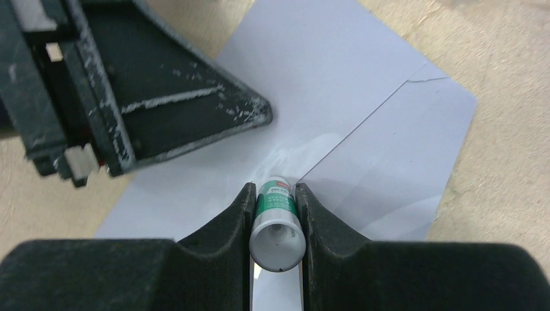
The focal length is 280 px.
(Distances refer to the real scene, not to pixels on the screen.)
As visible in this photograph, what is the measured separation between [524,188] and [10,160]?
1.075 feet

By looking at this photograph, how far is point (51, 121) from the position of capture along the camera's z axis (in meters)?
0.083

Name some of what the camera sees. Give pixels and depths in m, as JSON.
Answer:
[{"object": "green label", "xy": [276, 201], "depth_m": 0.119}]

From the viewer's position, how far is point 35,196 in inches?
7.75

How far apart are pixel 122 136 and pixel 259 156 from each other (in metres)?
0.083

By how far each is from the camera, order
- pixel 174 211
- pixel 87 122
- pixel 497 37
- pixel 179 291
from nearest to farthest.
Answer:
1. pixel 179 291
2. pixel 87 122
3. pixel 497 37
4. pixel 174 211

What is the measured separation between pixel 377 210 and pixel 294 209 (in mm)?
73

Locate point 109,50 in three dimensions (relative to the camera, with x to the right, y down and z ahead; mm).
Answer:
(-64, -41, 105)

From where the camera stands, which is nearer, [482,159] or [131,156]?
[131,156]

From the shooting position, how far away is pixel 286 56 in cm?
16.0

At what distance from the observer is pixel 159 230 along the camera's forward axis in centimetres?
18.8

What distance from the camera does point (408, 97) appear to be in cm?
15.5

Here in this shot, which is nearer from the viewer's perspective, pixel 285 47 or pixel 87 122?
pixel 87 122

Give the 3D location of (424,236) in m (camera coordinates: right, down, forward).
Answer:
(0.086, 0.046, 0.166)

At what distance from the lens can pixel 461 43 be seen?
5.83 inches

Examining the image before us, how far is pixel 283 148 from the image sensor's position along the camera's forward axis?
168 mm

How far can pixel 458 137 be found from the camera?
0.155m

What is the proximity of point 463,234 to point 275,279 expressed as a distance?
0.138 metres
